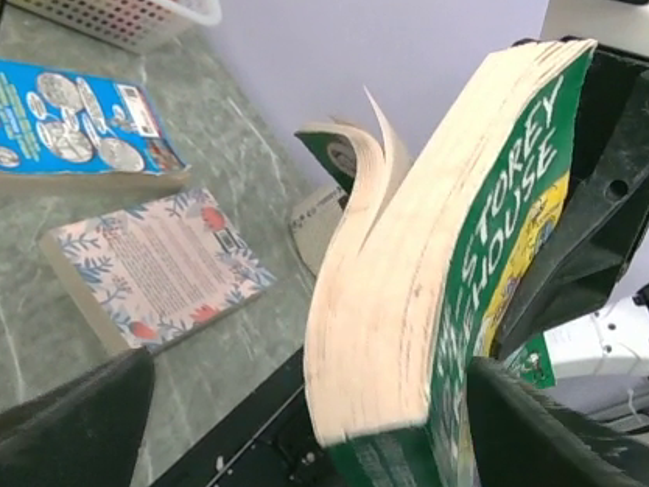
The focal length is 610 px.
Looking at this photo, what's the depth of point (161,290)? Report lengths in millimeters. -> 539
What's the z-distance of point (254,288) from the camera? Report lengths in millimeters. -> 620
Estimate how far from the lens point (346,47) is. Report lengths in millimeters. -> 820
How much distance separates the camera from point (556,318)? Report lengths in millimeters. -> 258
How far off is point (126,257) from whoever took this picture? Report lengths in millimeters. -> 534
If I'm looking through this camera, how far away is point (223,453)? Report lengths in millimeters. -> 530
